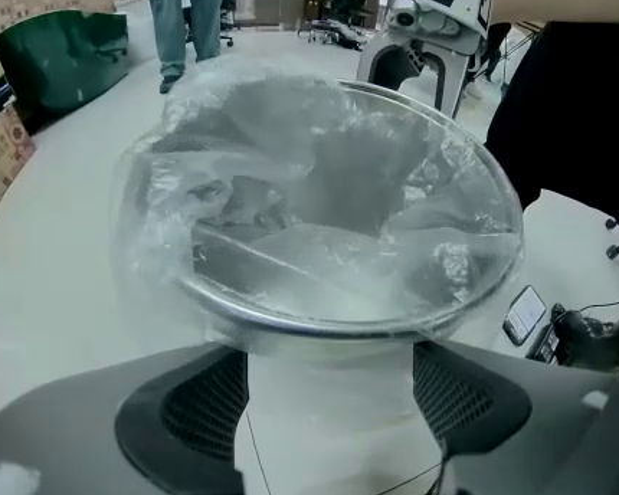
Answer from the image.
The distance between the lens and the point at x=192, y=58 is 134 cm.
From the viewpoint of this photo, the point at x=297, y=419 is 27 cm away.
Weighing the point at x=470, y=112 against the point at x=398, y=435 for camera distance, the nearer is the point at x=398, y=435.
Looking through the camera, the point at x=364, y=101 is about 20 cm away.
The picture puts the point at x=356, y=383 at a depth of 30 cm.
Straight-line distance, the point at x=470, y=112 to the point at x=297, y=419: 173 cm.
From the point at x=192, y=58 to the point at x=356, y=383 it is 231 cm.
